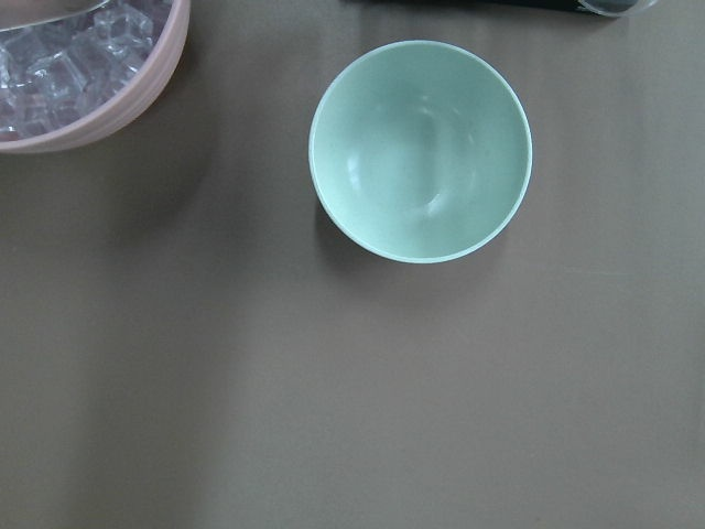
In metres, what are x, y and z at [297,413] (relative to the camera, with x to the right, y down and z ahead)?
(-0.039, 0.105, 0.353)

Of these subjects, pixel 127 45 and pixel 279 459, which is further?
pixel 279 459

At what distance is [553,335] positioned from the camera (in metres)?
0.364

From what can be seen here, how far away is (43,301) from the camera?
0.347m

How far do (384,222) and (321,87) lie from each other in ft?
0.351

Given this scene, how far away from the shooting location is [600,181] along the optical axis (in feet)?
1.212

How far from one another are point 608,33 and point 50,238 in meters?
0.424

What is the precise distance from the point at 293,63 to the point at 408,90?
3.39 inches

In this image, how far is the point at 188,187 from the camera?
1.164 ft

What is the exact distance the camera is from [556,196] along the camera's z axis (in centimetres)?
36.7

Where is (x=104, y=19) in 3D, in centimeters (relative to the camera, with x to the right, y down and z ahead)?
(-14.2, -13.8, 28.8)

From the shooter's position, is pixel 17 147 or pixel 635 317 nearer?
pixel 17 147

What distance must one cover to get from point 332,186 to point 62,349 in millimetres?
215

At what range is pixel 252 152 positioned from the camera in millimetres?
358

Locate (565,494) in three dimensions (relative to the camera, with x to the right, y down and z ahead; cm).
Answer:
(15.0, 16.4, 36.1)

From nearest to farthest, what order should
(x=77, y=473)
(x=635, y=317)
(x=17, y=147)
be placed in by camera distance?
1. (x=17, y=147)
2. (x=77, y=473)
3. (x=635, y=317)

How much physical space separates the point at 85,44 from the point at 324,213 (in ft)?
0.574

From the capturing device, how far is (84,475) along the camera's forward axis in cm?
34.5

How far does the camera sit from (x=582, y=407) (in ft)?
1.194

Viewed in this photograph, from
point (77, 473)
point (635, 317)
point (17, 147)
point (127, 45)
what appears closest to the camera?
point (17, 147)

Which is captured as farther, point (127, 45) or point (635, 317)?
point (635, 317)

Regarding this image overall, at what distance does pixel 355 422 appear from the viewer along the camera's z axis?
355 mm

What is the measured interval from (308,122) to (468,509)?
11.60 inches
